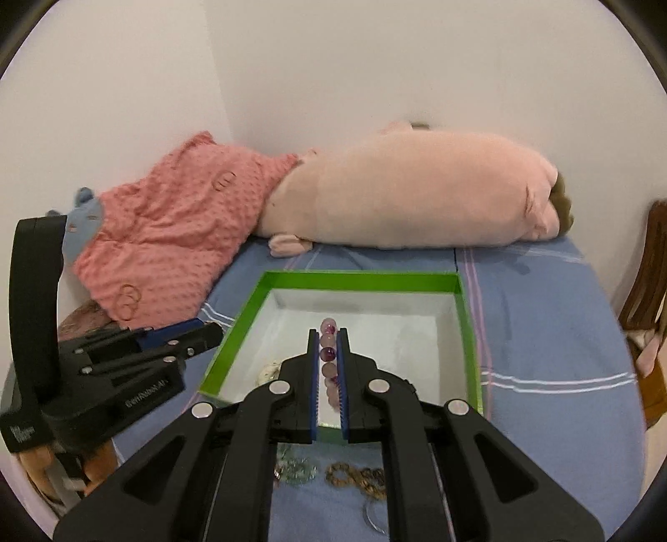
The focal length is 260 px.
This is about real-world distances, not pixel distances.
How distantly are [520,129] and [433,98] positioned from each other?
0.785 feet

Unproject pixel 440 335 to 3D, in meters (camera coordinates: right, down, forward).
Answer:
(0.148, 0.085, 0.314)

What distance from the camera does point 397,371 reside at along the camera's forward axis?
287 mm

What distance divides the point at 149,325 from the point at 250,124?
62.9 cm

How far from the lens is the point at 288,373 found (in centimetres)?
8.9

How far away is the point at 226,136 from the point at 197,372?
69.1cm

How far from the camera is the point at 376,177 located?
429 mm

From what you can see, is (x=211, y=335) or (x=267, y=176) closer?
(x=211, y=335)

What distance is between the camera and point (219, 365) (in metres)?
0.263

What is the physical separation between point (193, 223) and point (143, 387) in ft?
1.436

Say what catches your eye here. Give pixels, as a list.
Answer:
- brownish beaded chain (354, 478)

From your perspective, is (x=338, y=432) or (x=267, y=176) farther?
(x=267, y=176)

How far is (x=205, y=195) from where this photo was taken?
18.58 inches

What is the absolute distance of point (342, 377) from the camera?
8.6 cm

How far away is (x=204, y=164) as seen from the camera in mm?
493

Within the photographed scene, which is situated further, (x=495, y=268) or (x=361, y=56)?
(x=361, y=56)

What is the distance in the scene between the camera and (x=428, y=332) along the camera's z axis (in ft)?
1.054

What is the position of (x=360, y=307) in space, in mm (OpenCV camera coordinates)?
(45, 51, 366)
